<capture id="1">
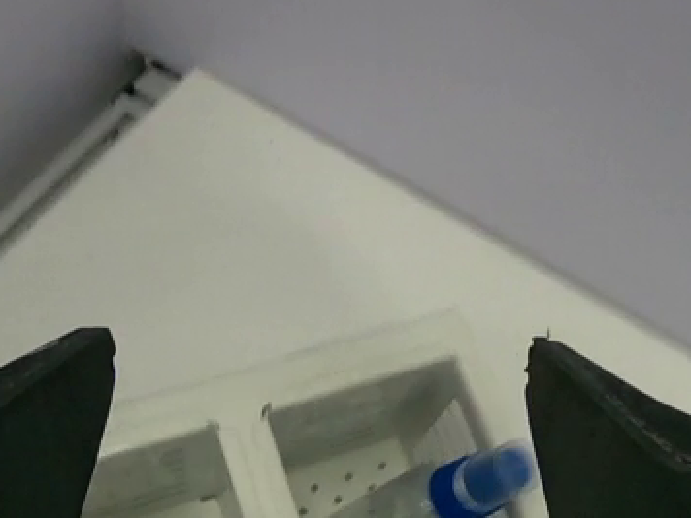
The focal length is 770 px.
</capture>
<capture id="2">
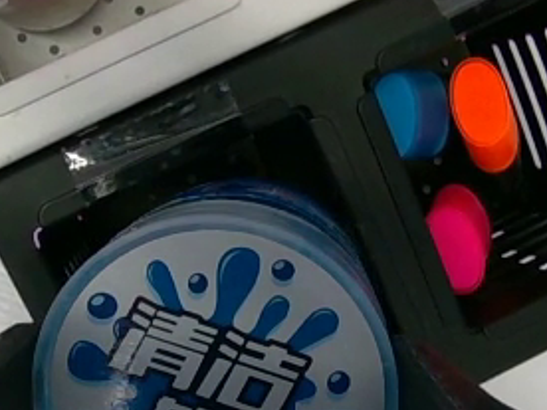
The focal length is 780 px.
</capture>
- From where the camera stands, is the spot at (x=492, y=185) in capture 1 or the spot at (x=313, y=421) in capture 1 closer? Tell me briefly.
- Looks like the spot at (x=313, y=421) in capture 1.
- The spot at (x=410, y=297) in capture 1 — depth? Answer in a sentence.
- The spot at (x=410, y=297) in capture 1 sits about 44.5 centimetres away.
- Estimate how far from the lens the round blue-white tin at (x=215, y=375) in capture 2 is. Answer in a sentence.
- That's 13.1 centimetres.
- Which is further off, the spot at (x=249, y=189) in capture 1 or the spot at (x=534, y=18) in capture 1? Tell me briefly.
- Looks like the spot at (x=249, y=189) in capture 1.
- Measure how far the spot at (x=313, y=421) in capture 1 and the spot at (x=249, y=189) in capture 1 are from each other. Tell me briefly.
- Close to 21.2 centimetres.
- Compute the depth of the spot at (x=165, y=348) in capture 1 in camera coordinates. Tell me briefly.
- 40.7 centimetres or so.
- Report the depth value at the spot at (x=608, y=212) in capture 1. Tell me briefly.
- Looks like 41.0 centimetres.
